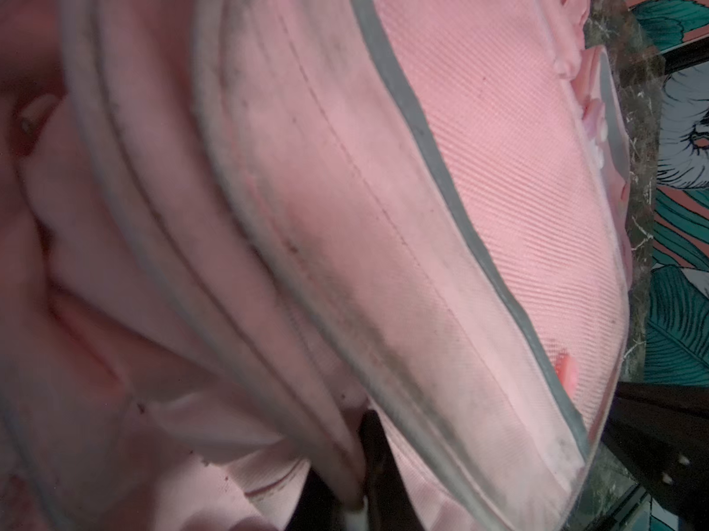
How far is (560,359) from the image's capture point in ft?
0.39

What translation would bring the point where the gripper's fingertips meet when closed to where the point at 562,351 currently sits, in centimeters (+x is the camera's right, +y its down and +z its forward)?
(8.4, -1.7, 2.3)

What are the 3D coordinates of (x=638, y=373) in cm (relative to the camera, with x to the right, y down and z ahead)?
(49.1, 17.4, 52.7)

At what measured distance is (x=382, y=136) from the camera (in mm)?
67

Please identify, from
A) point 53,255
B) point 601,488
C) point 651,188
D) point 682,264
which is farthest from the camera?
point 682,264

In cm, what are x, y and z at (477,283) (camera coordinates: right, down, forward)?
(3.6, 0.5, 8.8)

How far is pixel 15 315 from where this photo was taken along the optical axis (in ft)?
0.22

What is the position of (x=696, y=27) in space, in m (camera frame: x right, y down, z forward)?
(0.591, -0.385, 0.513)

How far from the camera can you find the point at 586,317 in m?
0.14

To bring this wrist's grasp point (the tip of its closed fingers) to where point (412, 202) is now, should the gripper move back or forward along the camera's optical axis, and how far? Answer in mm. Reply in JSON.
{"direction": "back", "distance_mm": 22}

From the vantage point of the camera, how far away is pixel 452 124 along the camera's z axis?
0.08 metres

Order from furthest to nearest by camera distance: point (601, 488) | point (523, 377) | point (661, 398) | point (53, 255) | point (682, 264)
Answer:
point (682, 264)
point (601, 488)
point (661, 398)
point (523, 377)
point (53, 255)

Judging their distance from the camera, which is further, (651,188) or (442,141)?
(651,188)

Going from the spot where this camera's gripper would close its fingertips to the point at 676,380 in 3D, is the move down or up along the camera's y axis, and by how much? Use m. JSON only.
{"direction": "down", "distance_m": 0.151}

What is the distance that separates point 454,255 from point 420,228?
0.048 feet

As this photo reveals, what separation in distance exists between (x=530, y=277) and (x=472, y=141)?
51mm

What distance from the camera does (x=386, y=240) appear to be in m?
0.07

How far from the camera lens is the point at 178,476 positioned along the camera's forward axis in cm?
7.9

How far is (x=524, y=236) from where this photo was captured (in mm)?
104

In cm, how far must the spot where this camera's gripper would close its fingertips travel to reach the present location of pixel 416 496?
3.6

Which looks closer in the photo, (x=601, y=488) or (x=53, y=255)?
(x=53, y=255)

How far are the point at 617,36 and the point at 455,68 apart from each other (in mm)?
531

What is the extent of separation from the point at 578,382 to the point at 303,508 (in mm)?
131

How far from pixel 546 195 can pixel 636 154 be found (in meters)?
0.54

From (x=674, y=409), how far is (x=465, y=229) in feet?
0.63

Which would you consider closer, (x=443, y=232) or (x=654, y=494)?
(x=443, y=232)

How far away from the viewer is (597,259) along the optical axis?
14.4cm
